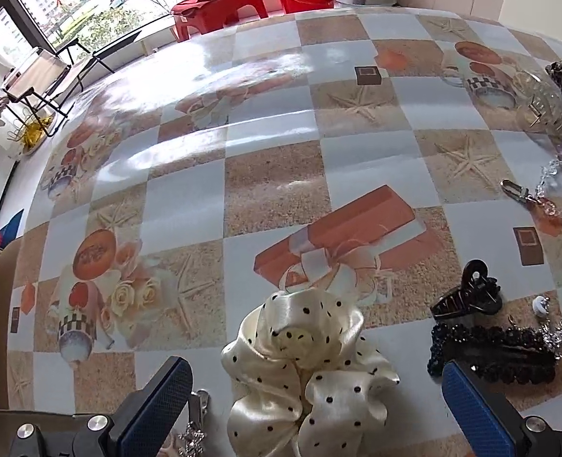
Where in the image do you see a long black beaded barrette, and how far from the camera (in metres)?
[496, 354], 0.112 metres

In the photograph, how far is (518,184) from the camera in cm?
15.7

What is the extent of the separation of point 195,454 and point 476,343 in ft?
0.537

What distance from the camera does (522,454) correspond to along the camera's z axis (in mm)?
40

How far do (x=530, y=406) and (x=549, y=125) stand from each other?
22.8cm

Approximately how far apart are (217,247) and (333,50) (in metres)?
0.208

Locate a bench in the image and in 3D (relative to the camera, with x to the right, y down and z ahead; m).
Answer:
[273,156], at (-0.005, -0.050, 0.201)

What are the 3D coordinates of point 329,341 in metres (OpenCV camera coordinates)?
(0.019, 0.044, 0.109)

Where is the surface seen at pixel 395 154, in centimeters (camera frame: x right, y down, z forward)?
(7.4, -5.1, 18.4)

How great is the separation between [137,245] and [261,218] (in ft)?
0.302

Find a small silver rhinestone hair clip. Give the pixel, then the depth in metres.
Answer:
(194, 447), 0.128 metres

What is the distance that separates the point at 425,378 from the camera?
0.122m

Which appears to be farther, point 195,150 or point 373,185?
point 195,150

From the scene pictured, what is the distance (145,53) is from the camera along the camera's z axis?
4.894 feet

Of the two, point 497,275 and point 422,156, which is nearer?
point 497,275

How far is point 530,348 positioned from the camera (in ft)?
0.348

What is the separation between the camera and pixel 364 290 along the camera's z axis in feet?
0.490

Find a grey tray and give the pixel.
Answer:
(22,415)

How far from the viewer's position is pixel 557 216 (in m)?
0.140

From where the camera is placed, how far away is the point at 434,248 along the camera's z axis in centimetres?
15.1

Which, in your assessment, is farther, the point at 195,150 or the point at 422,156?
the point at 195,150
